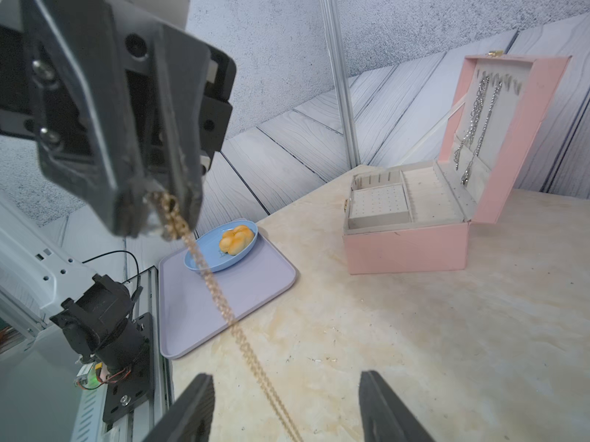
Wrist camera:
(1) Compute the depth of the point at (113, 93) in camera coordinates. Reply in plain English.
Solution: It's roughly 6.4 centimeters from the lens.
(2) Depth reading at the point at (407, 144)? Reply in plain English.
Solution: 69.2 centimeters from the camera.
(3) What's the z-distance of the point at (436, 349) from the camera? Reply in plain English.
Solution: It's about 28.3 centimeters away.
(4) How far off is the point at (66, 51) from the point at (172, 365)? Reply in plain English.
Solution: Around 41.7 centimeters.
